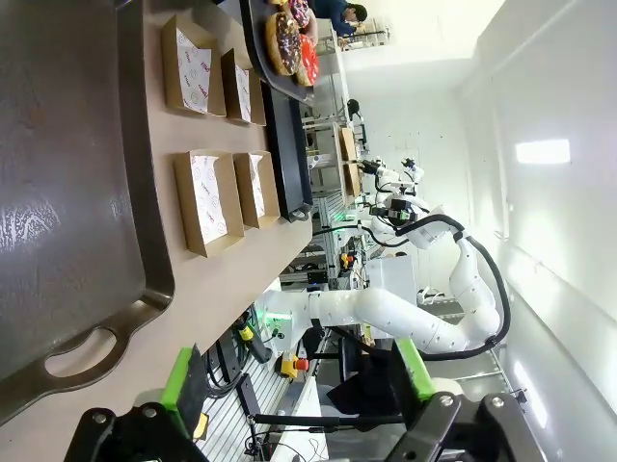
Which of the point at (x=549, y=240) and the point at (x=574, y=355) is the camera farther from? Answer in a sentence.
Looking at the point at (x=549, y=240) and the point at (x=574, y=355), the one further back is the point at (x=549, y=240).
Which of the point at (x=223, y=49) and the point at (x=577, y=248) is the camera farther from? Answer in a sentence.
Looking at the point at (x=223, y=49) and the point at (x=577, y=248), the one further back is the point at (x=577, y=248).
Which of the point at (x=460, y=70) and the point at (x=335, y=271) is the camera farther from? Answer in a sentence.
Looking at the point at (x=460, y=70) and the point at (x=335, y=271), the one further back is the point at (x=460, y=70).
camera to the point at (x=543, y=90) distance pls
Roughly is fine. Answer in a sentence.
Along the camera's viewing axis, the point at (x=543, y=90) is 2.3 m out.
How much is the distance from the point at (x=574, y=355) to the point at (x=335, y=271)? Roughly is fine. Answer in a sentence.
The real-world distance between the point at (x=574, y=355) and the point at (x=335, y=271) is approximately 2.1 m.
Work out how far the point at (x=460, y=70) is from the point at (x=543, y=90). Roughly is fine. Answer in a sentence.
The Euclidean distance from the point at (x=460, y=70) to the point at (x=543, y=90) measures 1.8 m.
